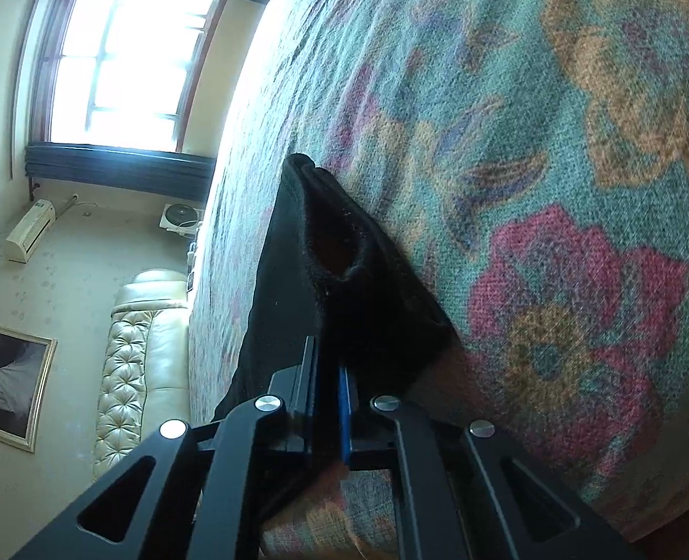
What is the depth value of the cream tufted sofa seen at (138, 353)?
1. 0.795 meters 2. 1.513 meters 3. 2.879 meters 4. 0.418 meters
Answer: 2
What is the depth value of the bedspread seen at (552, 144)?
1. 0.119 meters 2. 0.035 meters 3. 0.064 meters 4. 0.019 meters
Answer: 3
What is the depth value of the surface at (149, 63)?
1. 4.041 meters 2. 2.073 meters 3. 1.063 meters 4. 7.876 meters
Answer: 2
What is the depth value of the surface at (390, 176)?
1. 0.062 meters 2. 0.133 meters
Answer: 2
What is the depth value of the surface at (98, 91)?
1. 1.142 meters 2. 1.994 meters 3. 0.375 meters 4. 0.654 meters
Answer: 2
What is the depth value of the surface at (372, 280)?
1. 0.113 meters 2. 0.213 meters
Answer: 1
